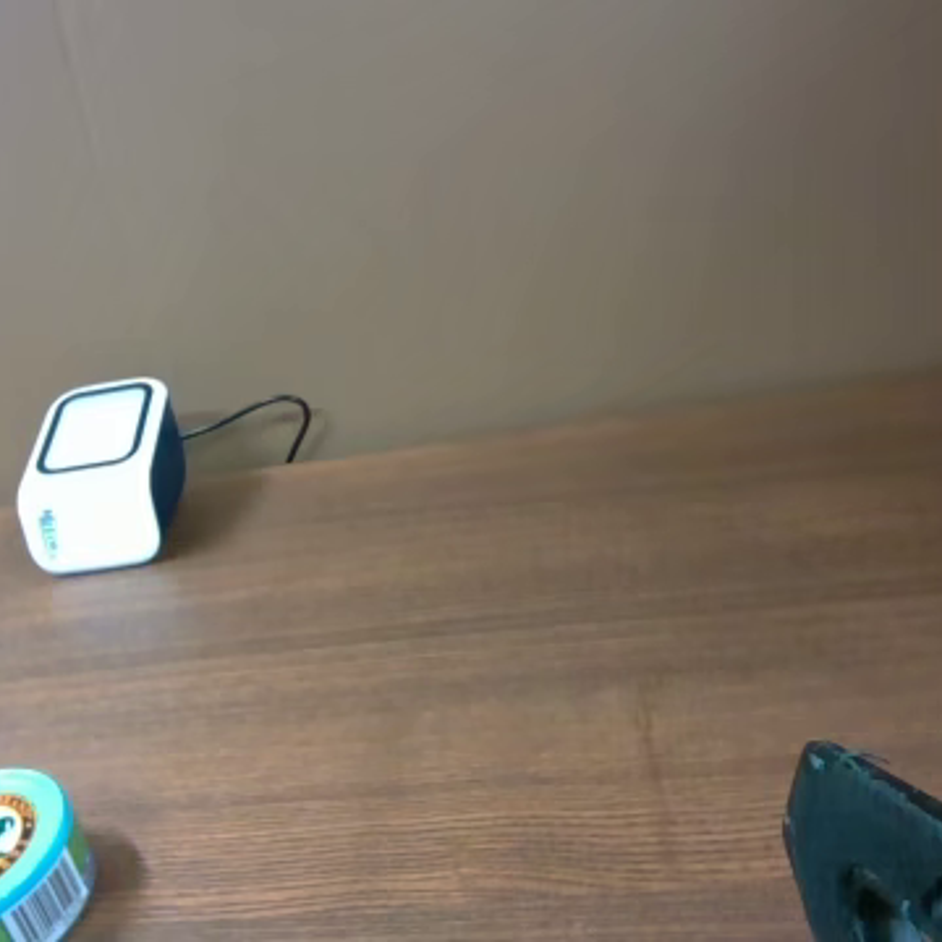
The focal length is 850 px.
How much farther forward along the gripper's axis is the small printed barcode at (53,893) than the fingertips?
13.4 cm in the pointing direction.

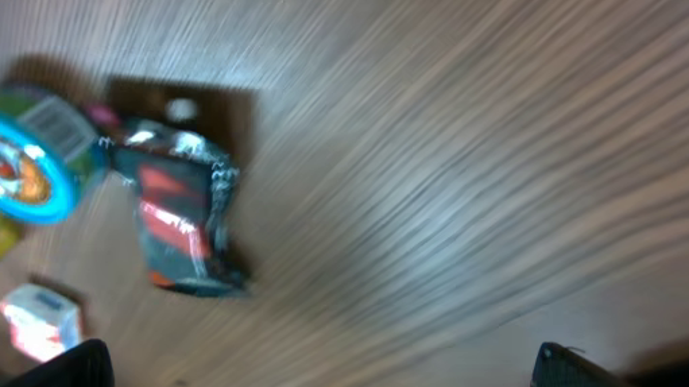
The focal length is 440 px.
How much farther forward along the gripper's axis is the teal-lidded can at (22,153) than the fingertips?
13.2 cm in the pointing direction.

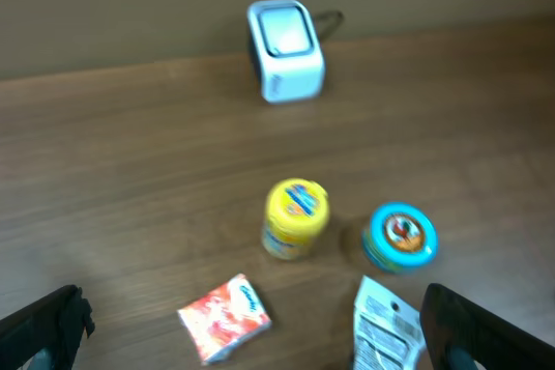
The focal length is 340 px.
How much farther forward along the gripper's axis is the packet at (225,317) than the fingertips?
15.3 cm in the pointing direction.

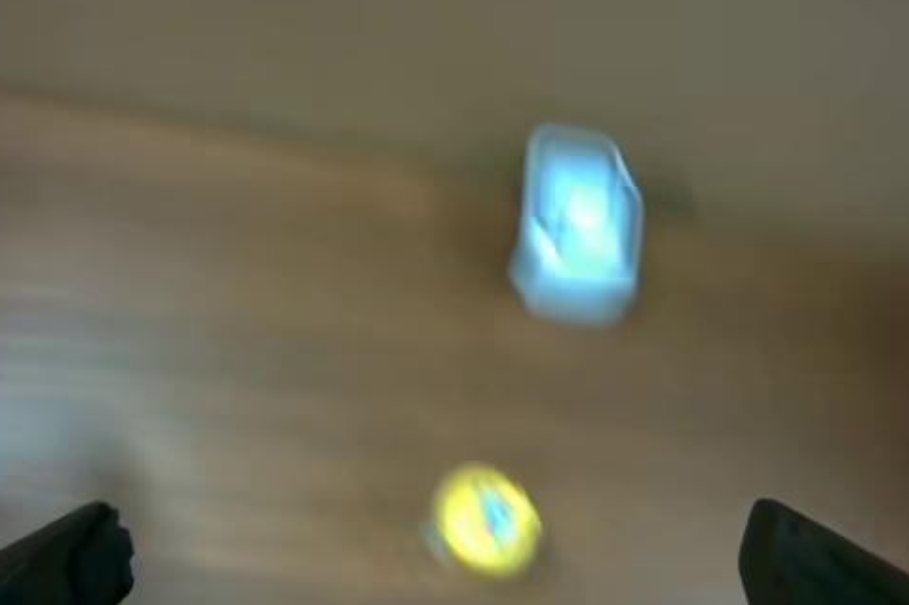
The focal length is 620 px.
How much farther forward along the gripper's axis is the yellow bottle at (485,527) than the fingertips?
22.2 cm in the pointing direction.

